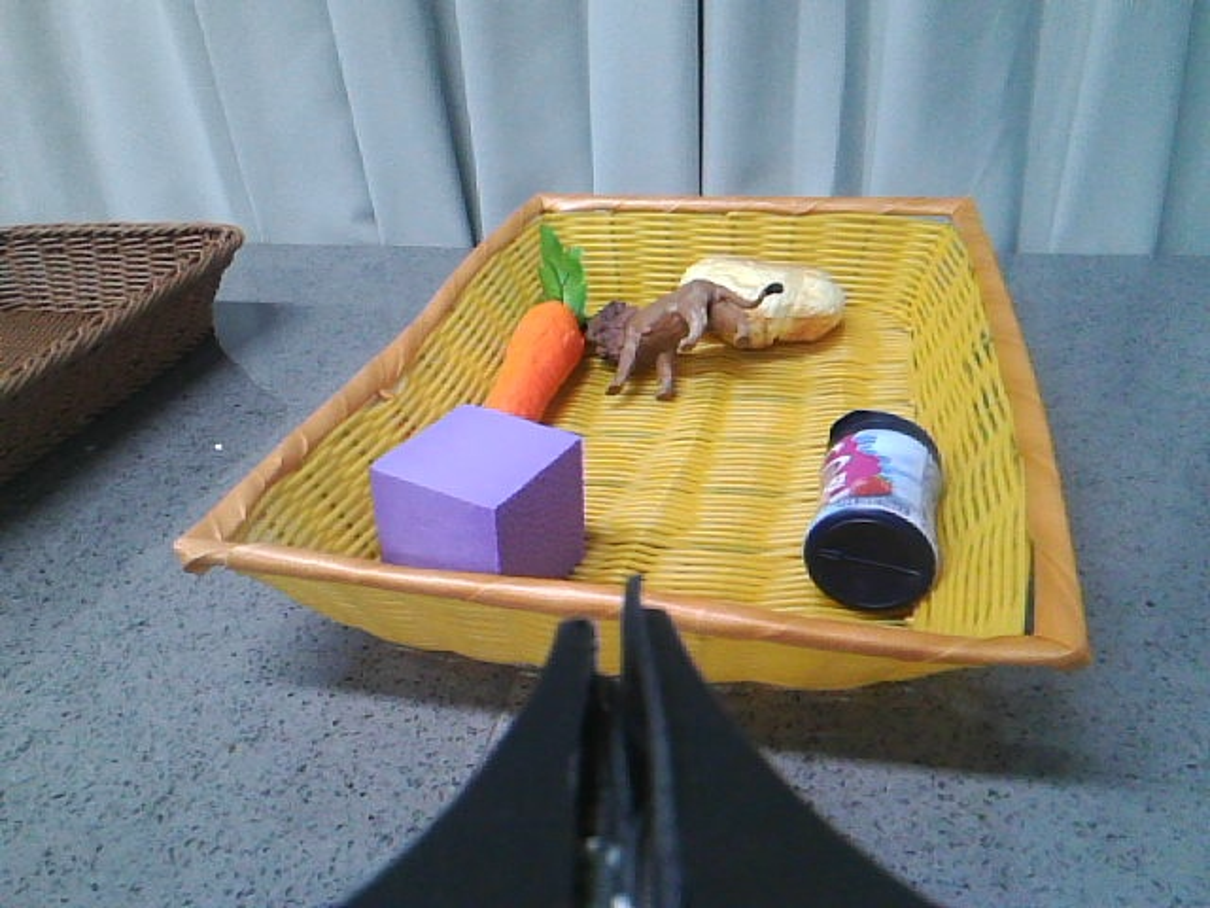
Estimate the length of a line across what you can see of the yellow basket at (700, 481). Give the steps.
Actual size: about 29.9 cm
Opposite edges: (287, 438), (1051, 444)
Size in pixels = sqrt((1051 - 287)^2 + (444 - 438)^2) = 764 px
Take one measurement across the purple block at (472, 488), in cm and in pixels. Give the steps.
Actual size: about 8.4 cm
Opposite edges: (370, 482), (583, 496)
Size in pixels = sqrt((583 - 370)^2 + (496 - 482)^2) = 213 px
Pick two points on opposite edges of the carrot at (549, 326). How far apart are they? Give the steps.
Actual size: about 3.6 cm
Opposite edges: (522, 317), (583, 337)
Size in pixels = sqrt((583 - 522)^2 + (337 - 317)^2) = 64 px
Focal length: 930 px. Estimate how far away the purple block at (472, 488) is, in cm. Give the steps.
Distance from the camera = focal length * actual size / size in pixels = 930 * 8.4 / 213 = 36.7 cm
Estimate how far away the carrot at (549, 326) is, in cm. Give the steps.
Distance from the camera = focal length * actual size / size in pixels = 930 * 3.6 / 64 = 52.3 cm
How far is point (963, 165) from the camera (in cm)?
69.5
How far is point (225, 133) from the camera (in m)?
0.789
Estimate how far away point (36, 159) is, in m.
0.846
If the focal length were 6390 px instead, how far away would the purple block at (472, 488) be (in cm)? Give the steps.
Distance from the camera = focal length * actual size / size in pixels = 6390 * 8.4 / 213 = 252.0 cm
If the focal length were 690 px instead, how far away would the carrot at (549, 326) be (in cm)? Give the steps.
Distance from the camera = focal length * actual size / size in pixels = 690 * 3.6 / 64 = 38.8 cm
